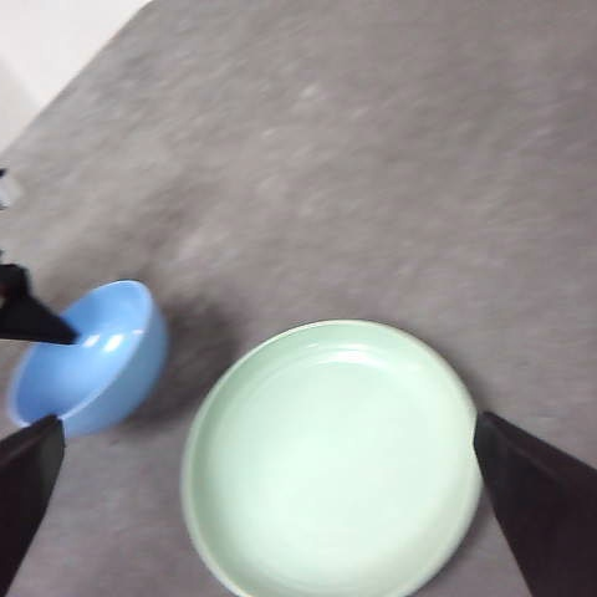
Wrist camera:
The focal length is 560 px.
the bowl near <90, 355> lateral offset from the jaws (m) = left: 0.16
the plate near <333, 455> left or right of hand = right
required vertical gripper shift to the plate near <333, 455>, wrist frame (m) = down: 0.17
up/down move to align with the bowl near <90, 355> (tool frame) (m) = down: 0.15
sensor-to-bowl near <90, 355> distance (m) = 0.49
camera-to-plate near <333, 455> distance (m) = 0.39
